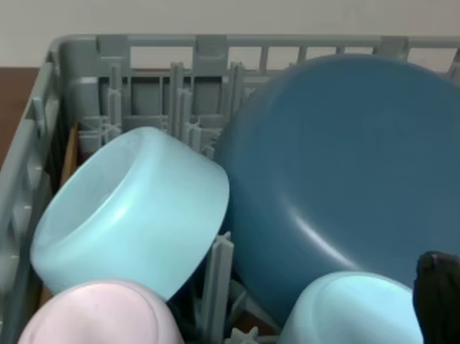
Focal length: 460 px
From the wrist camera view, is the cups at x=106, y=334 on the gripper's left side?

Yes.

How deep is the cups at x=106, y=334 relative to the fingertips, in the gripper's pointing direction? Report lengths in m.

0.041

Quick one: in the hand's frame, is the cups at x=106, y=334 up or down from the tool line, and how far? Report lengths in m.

down: 0.059

